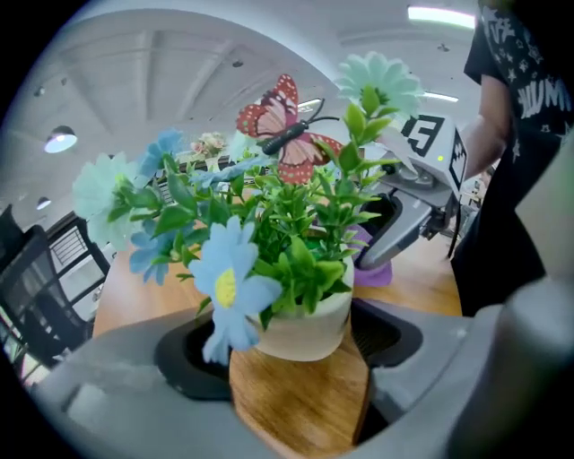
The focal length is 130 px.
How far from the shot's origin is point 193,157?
0.440 m

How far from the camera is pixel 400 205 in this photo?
0.126 metres

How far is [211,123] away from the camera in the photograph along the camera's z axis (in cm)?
424.4

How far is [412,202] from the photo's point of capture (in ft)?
0.386

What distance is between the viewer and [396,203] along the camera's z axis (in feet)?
0.428

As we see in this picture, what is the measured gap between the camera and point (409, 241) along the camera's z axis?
4.54 inches

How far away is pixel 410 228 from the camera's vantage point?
11.0 cm

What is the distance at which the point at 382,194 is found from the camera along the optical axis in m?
0.152
